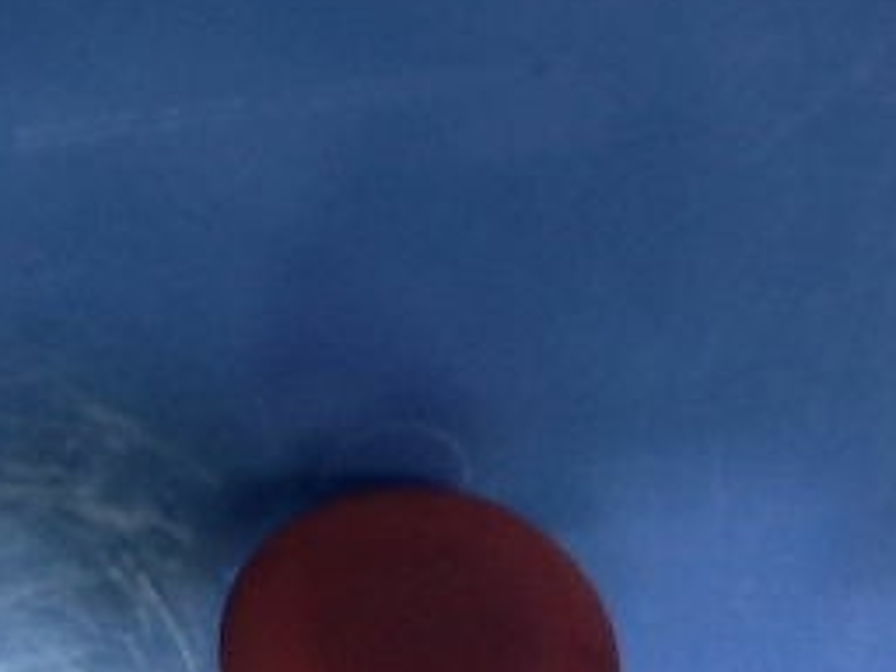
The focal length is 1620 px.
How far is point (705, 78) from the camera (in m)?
0.139
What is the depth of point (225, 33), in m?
0.135
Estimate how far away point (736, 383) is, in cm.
16.0
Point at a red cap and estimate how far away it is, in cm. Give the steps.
Position in the image: (421, 659)
Endpoints: (222, 663), (617, 663)
Size in pixels = 617 − 222 = 395 px
Physical size ≈ 3.6 cm
Distance from the camera = focal length × physical size / size in pixels = 1620 × 3.6 / 395 = 14.8 cm
